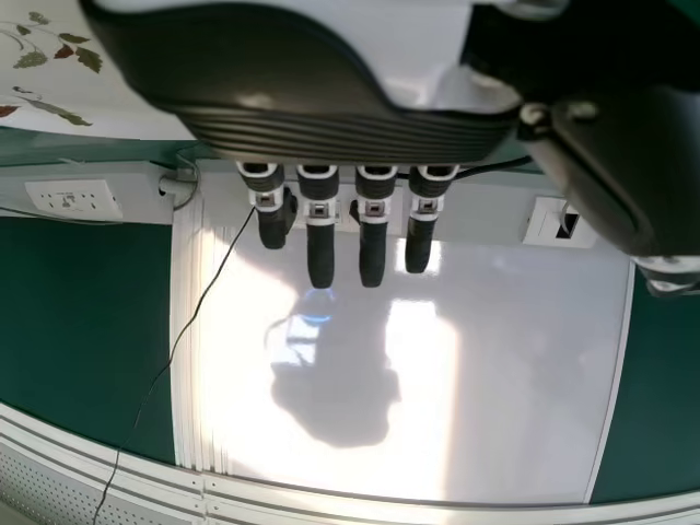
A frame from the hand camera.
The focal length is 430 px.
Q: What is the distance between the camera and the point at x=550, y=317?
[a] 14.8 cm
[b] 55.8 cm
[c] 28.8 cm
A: [b] 55.8 cm
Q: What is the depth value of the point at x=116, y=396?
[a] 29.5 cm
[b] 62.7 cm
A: [b] 62.7 cm
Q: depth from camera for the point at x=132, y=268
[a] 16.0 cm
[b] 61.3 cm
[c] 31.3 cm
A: [b] 61.3 cm
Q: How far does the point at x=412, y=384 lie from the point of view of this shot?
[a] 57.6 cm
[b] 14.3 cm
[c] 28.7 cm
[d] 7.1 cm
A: [a] 57.6 cm
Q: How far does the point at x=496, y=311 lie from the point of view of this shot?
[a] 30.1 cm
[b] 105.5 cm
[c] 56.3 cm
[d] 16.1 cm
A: [c] 56.3 cm
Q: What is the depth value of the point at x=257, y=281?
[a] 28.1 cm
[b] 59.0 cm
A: [b] 59.0 cm
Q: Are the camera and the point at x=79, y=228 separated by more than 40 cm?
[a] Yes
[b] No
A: [a] Yes
